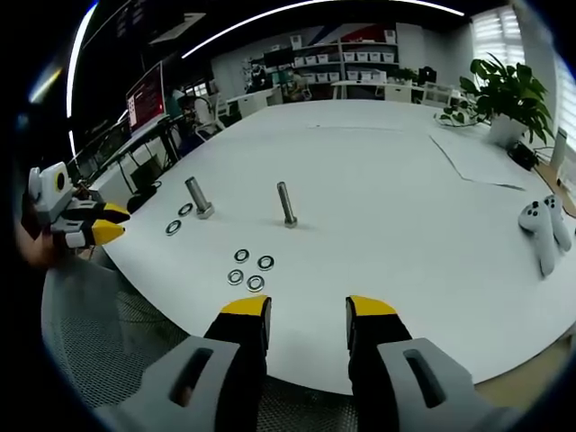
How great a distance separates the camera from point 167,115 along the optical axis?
521mm

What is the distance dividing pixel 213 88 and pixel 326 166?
610.3cm

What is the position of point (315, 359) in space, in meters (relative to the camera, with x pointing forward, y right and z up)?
(0.121, 0.011, -0.116)

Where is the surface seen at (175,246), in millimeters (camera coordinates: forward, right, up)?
(248, -197, -48)

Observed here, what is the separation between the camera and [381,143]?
39.5cm

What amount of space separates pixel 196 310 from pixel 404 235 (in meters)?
0.250

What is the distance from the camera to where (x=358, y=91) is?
3.841m

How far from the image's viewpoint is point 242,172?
385 millimetres

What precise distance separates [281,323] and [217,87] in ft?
21.078

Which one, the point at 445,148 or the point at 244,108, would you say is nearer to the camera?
the point at 445,148

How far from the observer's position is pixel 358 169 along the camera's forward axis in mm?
320

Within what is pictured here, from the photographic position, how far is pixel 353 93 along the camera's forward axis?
3933 millimetres

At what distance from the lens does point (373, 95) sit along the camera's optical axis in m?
3.739

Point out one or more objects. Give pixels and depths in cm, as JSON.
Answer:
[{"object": "white table", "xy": [387, 189], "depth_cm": 26.6}]

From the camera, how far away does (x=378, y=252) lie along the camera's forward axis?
19.0 cm

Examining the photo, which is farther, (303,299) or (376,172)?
(376,172)

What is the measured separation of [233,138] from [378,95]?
14.701ft

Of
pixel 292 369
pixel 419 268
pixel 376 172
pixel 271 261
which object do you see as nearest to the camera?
pixel 292 369
